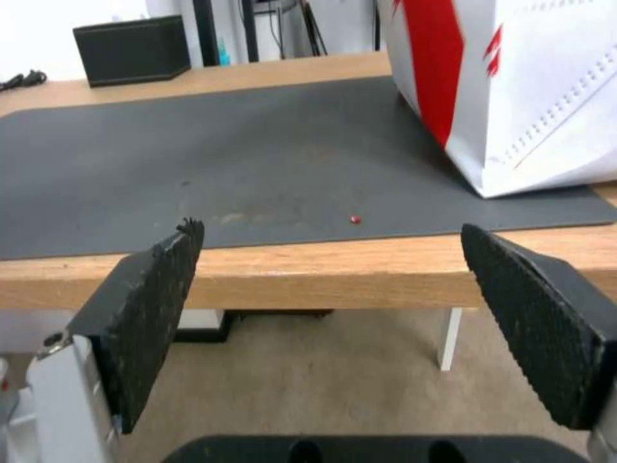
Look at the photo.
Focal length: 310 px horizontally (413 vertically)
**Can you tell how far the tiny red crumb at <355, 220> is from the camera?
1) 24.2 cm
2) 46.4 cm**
1

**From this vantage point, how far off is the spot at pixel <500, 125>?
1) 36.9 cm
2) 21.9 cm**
2

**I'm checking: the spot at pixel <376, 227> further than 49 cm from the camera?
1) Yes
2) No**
2

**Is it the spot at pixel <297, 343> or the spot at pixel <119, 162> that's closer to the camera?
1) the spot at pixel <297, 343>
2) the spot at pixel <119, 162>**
2

